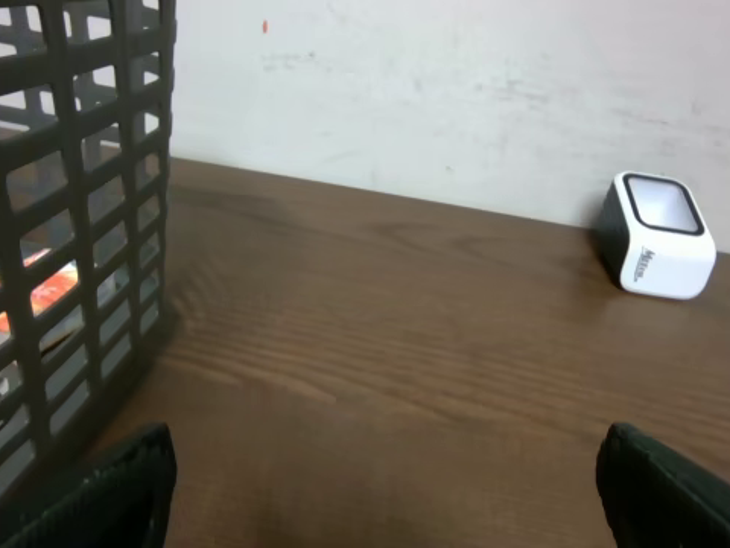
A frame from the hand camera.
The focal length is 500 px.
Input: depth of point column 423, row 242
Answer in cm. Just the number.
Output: 51.4
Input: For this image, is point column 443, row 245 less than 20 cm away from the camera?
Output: No.
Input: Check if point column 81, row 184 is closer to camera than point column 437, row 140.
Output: Yes.
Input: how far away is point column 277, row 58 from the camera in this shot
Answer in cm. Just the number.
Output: 55.4
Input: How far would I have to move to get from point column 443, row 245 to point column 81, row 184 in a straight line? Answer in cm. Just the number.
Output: 37.2
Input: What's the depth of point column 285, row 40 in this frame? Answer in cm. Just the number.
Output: 54.3
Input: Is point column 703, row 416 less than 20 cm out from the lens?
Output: No.
